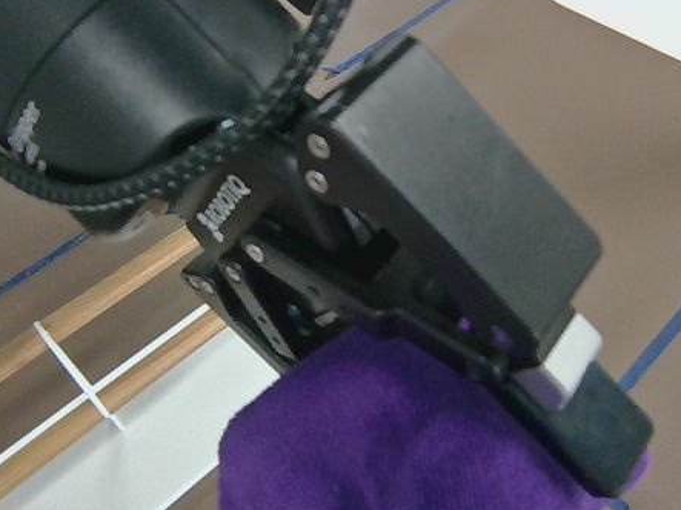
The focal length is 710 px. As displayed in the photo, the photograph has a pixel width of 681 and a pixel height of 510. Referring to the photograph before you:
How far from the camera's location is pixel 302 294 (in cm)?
17.0

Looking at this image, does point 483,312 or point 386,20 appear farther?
point 386,20

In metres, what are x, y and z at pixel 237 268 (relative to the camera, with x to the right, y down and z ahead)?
(-0.025, 0.003, 0.175)

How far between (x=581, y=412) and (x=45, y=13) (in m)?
0.129

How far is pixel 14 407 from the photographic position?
20.57 inches

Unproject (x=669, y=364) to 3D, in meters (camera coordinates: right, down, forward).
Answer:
(0.231, 0.077, 0.494)

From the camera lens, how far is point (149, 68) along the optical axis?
134mm

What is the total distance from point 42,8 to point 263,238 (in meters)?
0.063

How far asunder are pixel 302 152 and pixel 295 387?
0.059 meters

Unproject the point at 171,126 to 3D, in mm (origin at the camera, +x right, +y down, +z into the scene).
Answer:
(-32, -24, 134)

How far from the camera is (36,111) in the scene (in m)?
0.139

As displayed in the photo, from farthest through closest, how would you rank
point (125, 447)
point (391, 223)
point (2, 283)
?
1. point (2, 283)
2. point (125, 447)
3. point (391, 223)

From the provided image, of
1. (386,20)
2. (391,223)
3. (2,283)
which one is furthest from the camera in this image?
(386,20)

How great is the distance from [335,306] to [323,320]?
0.025m

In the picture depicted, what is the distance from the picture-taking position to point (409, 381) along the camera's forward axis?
0.515ft

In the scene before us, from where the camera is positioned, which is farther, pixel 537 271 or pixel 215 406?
pixel 215 406

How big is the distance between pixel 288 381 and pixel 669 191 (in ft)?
1.683

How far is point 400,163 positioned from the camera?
0.123m

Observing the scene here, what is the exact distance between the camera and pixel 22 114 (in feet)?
0.463

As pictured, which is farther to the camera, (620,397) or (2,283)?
(2,283)

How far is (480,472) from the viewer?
0.142 m

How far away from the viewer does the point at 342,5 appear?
136 mm

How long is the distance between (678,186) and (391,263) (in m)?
0.519
